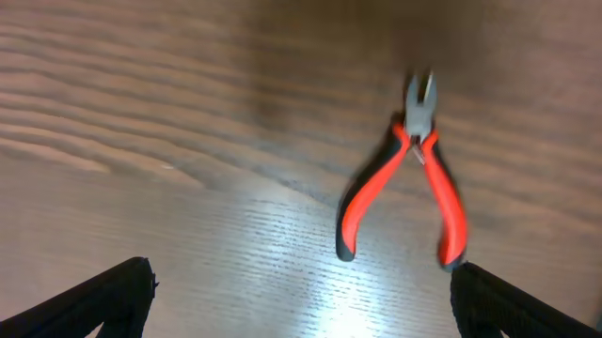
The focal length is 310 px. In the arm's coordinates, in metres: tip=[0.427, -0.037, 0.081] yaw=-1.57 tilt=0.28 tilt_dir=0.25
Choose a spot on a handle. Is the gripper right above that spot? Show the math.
Handle: at (371, 179)
Spot straight below the gripper: (312, 199)
Offset right in the picture ≈ 0.032 m
Offset up in the picture ≈ 0.015 m
Picture right, in the arm's axes = (cos(yaw), sin(yaw)) = (cos(-1.57), sin(-1.57)) = (0.001, -1.000)
Picture up, in the arm's axes = (-sin(yaw), cos(yaw)) = (1.000, 0.001)
Move = offset right × picture right + offset up × picture up = 0.032 × (0.001, -1.000) + 0.015 × (1.000, 0.001) = (0.015, -0.032) m
New position = tip + move = (0.427, -0.037) + (0.015, -0.032) = (0.442, -0.069) m
Length of the move = √(0.015² + (-0.032)²) = 0.035 m
Lined up (within 0.02 m)? 0.035 ≥ 0.02, so no
